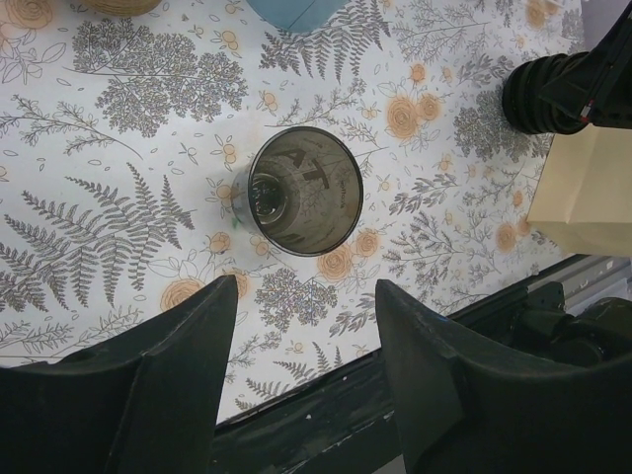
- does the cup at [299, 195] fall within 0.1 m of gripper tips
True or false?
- False
